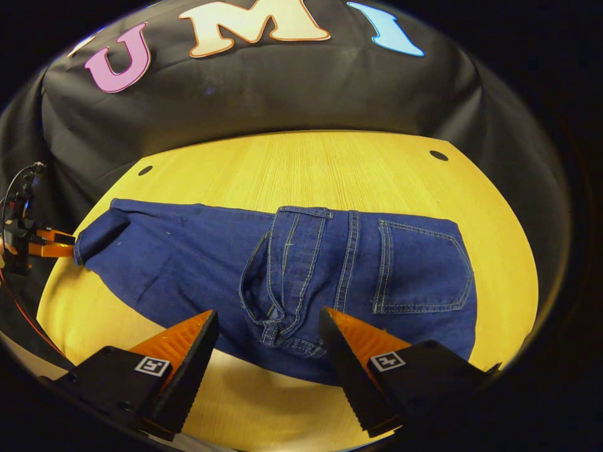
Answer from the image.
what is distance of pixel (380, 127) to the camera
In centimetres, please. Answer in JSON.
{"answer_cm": 54.1}

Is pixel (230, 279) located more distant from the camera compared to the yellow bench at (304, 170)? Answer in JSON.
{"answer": false}

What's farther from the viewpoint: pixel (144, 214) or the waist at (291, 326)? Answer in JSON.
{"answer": "pixel (144, 214)"}

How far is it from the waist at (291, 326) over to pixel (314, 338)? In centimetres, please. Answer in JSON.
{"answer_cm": 2.4}

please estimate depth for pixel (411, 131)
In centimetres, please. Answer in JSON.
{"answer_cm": 53.8}

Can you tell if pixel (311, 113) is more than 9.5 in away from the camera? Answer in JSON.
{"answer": true}

